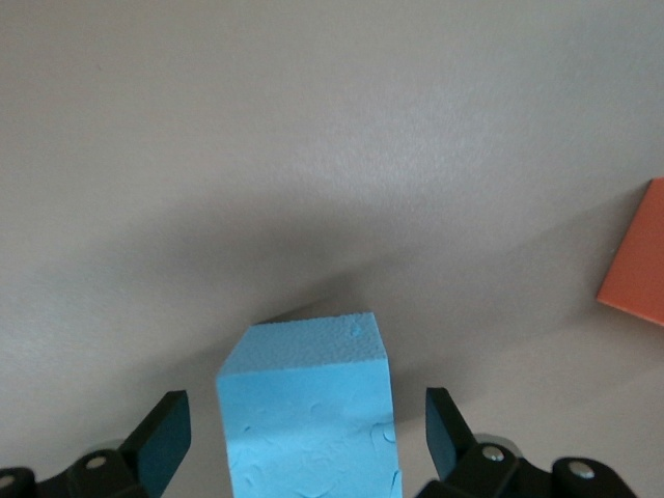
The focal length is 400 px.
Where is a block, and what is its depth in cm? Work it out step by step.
Location: (303, 386)
Opposite edges: (223, 422), (391, 404)
Size in the image = √((391 − 223)² + (422 − 404)²) = 169 px
Real size ≈ 5.9 cm
Depth = focal length × real size ÷ size in the image = 400 × 5.9 ÷ 169 = 14.0 cm
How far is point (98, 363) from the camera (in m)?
0.196
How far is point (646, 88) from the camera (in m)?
0.182
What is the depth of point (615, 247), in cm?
18.9
